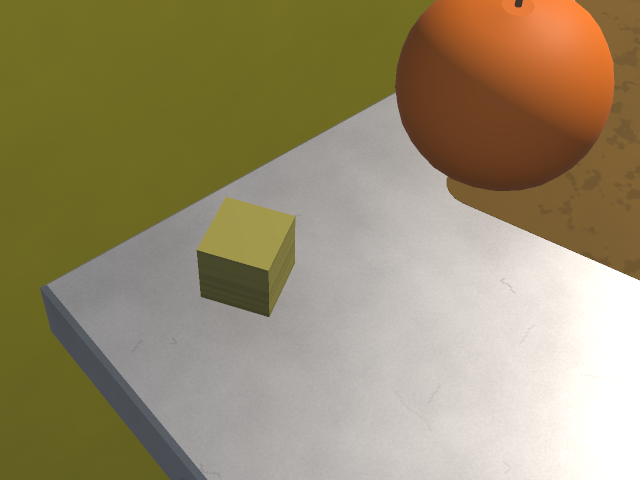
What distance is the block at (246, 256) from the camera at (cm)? 38.8 cm
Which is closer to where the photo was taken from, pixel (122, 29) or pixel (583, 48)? pixel (583, 48)
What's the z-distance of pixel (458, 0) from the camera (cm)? 41.0 cm
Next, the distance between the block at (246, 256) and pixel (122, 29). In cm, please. 24.7 cm
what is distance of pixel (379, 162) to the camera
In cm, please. 45.3 cm
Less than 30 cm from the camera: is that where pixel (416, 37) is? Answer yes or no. no
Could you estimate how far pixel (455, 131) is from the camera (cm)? 40.3 cm
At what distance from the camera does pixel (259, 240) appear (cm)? 39.3 cm
